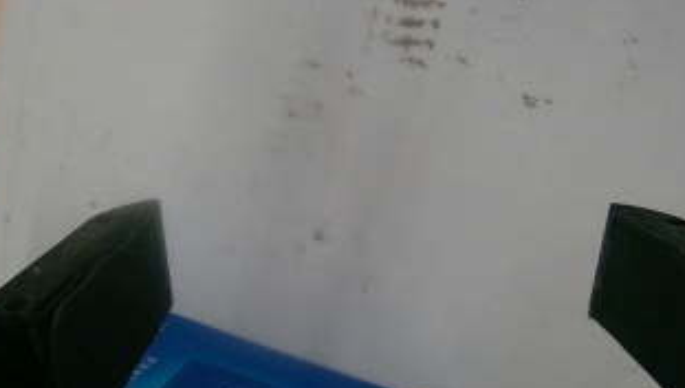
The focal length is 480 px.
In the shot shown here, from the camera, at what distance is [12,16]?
1.017 feet

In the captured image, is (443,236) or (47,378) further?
(443,236)

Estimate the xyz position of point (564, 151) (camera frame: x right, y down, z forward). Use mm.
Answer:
(124, -24, 268)

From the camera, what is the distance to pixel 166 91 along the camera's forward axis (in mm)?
299

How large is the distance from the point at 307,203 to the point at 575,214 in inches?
6.07

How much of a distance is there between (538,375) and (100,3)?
0.353m

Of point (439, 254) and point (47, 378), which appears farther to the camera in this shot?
point (439, 254)

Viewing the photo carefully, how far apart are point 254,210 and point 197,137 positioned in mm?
58

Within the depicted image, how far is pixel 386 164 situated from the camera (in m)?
0.283

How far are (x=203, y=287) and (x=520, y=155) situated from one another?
0.690 ft

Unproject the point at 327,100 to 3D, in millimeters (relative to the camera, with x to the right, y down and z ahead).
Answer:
(-9, -55, 284)

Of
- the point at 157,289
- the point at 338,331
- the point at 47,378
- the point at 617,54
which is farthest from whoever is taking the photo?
the point at 338,331

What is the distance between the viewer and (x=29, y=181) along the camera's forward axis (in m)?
0.319

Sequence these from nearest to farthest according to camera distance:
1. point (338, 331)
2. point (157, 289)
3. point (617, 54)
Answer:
1. point (157, 289)
2. point (617, 54)
3. point (338, 331)

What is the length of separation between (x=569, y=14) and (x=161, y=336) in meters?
0.293

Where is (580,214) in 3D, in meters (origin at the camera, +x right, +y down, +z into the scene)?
(0.133, 0.012, 0.270)

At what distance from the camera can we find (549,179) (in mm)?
271

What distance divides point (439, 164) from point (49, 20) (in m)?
0.265

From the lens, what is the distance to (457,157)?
277 millimetres

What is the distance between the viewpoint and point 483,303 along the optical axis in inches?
11.10

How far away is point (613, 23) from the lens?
0.849ft

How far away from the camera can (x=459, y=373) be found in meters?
0.287

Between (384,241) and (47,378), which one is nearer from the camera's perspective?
(47,378)
